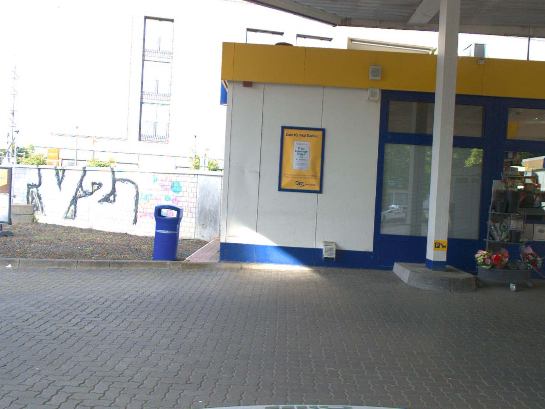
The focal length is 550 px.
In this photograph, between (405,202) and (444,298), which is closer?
(444,298)

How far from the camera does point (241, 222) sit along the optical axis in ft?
30.3

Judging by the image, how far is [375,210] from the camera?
30.4 feet

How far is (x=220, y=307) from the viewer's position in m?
6.67

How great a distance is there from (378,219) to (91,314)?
4.96 metres

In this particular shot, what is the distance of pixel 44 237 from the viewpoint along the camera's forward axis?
12.8 metres

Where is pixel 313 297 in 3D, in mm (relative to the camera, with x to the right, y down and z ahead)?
(543, 1163, 7270)

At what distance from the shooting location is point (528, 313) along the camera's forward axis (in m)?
6.82

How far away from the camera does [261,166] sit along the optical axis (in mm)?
9244

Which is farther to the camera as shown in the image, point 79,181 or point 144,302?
point 79,181

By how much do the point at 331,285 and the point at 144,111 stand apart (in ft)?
118

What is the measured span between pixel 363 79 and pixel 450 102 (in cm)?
152

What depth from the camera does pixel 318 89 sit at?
919 cm

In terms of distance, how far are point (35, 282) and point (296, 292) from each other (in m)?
3.88

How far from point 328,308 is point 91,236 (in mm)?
9010

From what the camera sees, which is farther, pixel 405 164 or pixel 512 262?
pixel 405 164

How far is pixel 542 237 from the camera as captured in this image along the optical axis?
923 centimetres

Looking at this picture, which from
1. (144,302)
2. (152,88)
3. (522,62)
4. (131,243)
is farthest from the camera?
(152,88)

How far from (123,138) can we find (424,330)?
35.8 m

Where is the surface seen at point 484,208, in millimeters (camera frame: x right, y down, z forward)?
(3574, 70, 9245)

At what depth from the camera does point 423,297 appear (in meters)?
7.38

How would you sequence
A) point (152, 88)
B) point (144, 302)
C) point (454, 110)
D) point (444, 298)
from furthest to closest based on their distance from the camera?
point (152, 88) > point (454, 110) > point (444, 298) > point (144, 302)

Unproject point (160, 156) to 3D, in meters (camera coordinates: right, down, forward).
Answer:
(-8.02, -3.30, 39.55)
